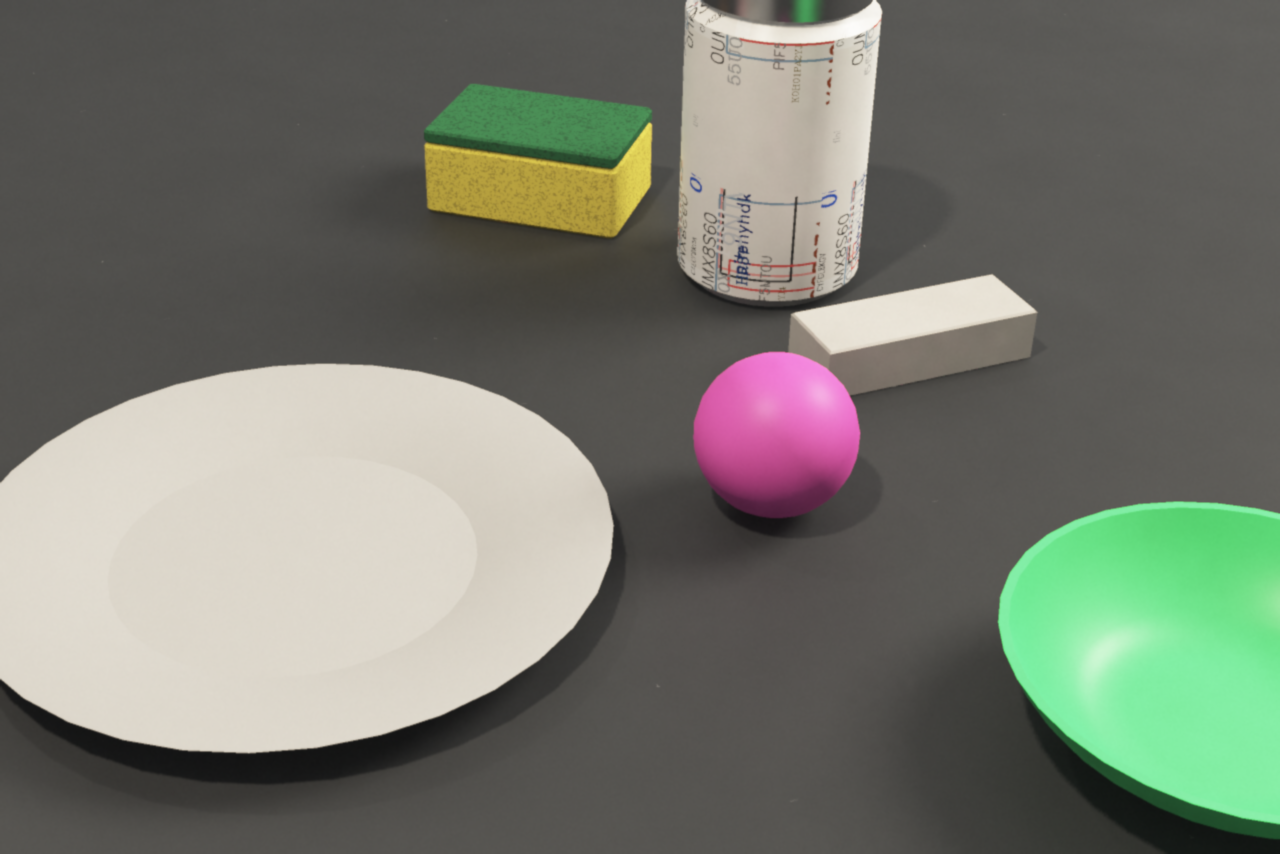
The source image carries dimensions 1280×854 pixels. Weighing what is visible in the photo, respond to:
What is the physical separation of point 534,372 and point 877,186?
23.2 cm

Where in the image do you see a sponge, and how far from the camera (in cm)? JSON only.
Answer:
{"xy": [539, 160], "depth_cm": 79.4}

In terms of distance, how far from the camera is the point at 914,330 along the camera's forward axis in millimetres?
697

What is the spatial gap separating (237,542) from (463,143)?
260mm

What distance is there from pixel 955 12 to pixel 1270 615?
568 millimetres

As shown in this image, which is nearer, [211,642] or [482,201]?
[211,642]

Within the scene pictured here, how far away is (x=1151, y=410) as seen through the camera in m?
0.693

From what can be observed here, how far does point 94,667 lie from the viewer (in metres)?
0.541

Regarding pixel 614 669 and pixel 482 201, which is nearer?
pixel 614 669

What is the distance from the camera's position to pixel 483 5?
1.050 meters

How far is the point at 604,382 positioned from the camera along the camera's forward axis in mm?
703

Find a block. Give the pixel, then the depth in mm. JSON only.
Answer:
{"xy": [916, 334], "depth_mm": 695}

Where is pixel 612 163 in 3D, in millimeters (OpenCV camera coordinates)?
(-12, -114, 784)

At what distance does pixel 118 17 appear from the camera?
1.024 metres

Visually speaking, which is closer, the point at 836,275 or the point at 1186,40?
the point at 836,275

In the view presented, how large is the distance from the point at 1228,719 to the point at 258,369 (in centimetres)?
36.2

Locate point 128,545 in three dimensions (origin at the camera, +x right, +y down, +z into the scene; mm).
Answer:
(-170, 39, 603)

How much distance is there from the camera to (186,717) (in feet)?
1.707

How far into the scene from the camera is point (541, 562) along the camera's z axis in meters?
0.587
